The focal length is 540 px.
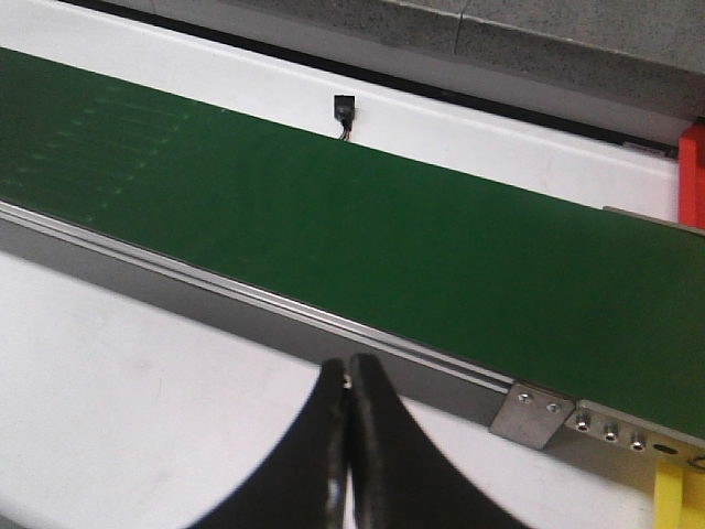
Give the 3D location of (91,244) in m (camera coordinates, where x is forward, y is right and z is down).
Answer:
(0.362, -0.170, -0.005)

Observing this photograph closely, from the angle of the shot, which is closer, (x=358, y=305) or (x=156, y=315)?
(x=358, y=305)

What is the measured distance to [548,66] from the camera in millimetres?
481

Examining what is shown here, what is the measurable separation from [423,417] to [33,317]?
0.284 meters

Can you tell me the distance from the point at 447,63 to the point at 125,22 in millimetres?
387

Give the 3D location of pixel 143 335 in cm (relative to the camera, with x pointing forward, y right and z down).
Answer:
(38.6, -14.5, 5.9)

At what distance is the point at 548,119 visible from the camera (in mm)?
535

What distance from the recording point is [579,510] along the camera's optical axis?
0.318m

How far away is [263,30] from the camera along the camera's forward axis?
593 mm

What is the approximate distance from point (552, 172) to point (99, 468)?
0.427m

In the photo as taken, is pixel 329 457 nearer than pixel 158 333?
Yes

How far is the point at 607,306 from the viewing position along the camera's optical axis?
1.065 feet

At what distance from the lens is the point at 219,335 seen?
387 millimetres

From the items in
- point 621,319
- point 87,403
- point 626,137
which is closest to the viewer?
point 621,319

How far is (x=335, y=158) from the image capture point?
40.2 centimetres

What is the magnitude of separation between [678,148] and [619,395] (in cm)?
31.8

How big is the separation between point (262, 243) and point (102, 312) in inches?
5.54

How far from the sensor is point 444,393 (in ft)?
1.103

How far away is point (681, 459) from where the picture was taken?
0.927 feet

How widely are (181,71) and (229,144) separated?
0.229m

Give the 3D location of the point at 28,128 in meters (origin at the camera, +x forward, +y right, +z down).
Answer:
(0.418, -0.245, -0.094)

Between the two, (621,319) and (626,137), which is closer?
(621,319)

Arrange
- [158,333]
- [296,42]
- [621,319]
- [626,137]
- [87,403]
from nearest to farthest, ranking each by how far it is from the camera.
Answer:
[621,319]
[87,403]
[158,333]
[626,137]
[296,42]
